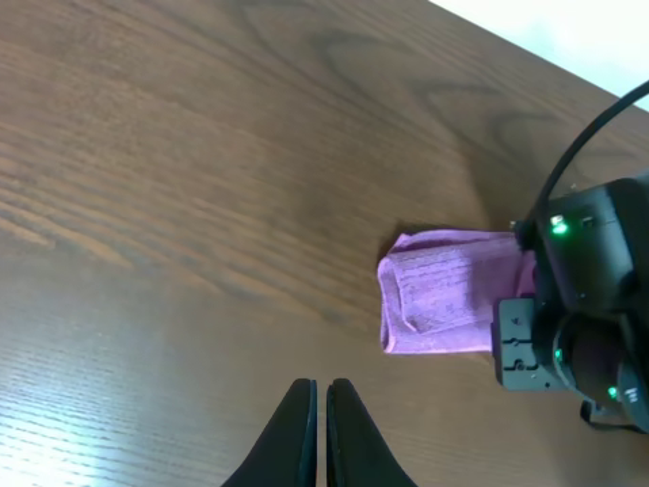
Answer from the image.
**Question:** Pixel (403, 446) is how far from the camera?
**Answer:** about 15.6 inches

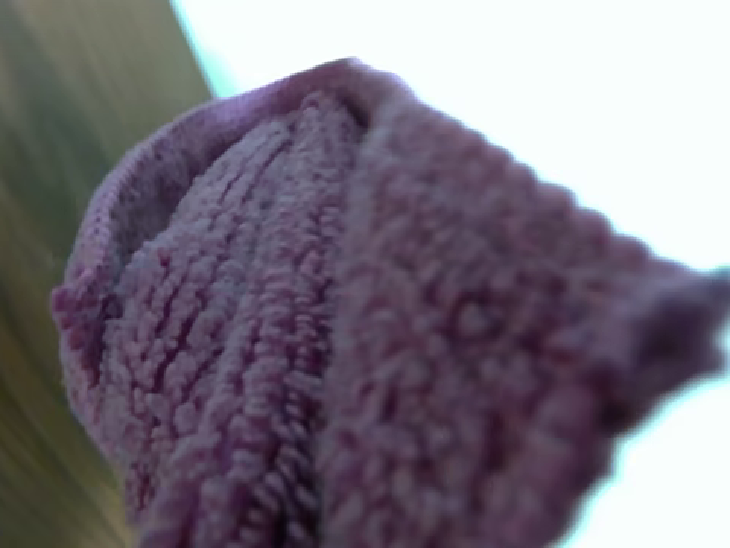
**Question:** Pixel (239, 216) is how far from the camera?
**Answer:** about 3.7 inches

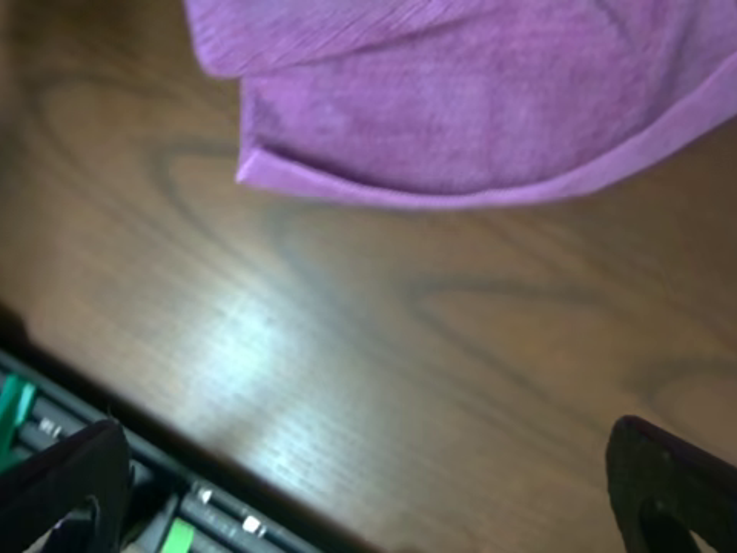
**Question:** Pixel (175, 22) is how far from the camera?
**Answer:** about 12.7 inches

